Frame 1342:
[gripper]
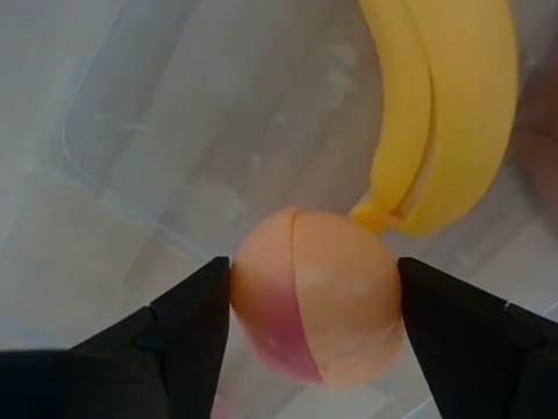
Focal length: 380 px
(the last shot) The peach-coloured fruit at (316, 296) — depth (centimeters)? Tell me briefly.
It's roughly 9.1 centimeters from the lens.
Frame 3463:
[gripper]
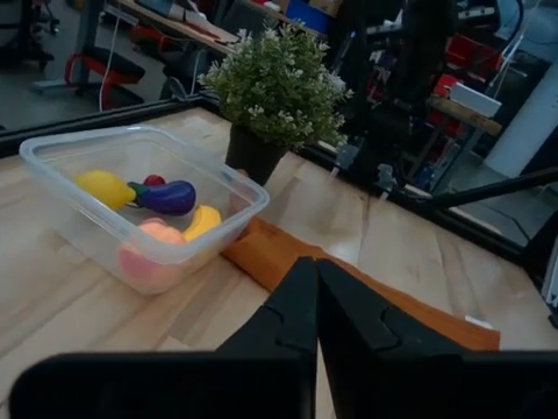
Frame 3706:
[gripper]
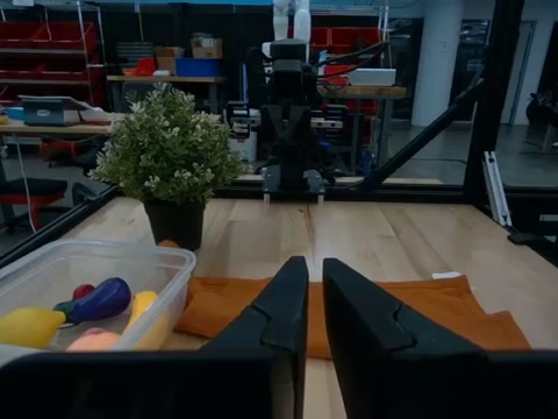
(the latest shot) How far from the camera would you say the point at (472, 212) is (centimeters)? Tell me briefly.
Close to 71.3 centimeters.
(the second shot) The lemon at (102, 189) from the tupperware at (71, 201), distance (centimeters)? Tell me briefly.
Just about 6.9 centimeters.
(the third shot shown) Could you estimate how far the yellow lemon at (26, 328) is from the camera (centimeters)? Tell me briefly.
The depth is 31.4 centimeters.
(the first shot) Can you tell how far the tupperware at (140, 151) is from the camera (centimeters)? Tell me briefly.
12.4 centimeters.
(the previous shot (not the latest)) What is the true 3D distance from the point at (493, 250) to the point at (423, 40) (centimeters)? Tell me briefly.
Around 42.8 centimeters, point to point.
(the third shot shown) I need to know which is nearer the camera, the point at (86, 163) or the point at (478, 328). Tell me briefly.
The nearer one is the point at (478, 328).
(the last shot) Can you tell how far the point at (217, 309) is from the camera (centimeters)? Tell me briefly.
It's roughly 36.8 centimeters from the lens.
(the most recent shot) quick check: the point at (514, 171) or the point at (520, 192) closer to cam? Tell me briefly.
It's the point at (520, 192).
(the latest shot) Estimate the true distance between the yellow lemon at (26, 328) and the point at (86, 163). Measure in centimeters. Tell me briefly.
I get 345.4 centimeters.
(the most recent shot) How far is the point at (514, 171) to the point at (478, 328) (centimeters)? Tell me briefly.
My estimate is 372.4 centimeters.
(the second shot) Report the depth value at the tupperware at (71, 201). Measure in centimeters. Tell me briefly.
26.8 centimeters from the camera.
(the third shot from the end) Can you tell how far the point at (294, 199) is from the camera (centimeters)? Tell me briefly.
Maybe 13.1 centimeters.
